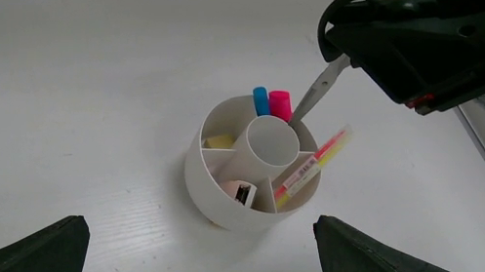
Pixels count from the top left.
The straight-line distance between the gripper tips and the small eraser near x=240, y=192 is 25.4 centimetres.
